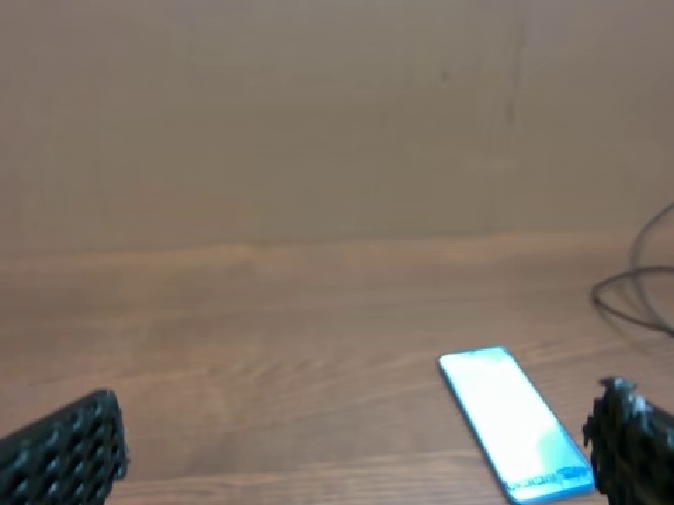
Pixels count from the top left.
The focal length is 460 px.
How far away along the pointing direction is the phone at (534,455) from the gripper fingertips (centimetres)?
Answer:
about 18.9 cm
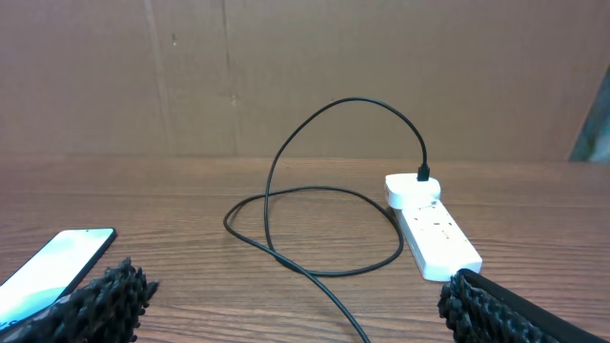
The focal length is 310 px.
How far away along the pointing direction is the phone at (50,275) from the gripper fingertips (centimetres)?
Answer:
about 18.6 cm
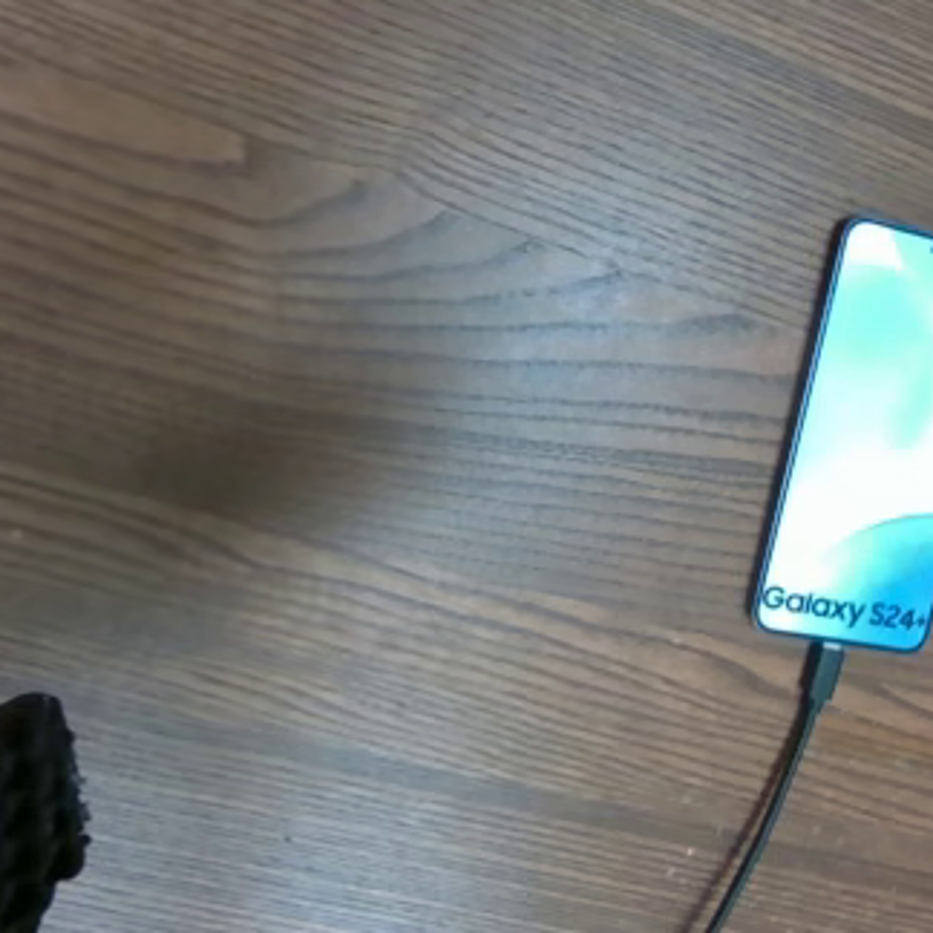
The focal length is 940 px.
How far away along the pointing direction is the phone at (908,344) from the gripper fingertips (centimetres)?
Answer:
about 24.9 cm
